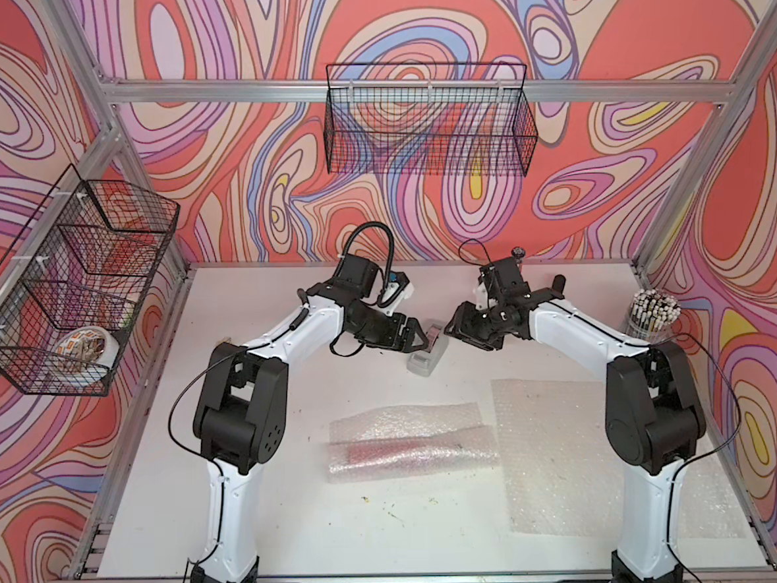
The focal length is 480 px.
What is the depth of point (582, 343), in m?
0.626
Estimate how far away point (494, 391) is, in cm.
100.0
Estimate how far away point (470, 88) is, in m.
0.890
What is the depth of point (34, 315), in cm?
71.5
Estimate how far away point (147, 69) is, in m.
0.889
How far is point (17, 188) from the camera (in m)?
0.726
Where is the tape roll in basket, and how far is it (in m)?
(97, 345), 0.727 m
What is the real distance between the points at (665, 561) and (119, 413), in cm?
99.8
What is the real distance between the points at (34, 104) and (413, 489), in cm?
88.9
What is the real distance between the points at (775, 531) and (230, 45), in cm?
129.9
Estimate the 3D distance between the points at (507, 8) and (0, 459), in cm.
107.0
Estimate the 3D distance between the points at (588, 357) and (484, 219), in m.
0.618
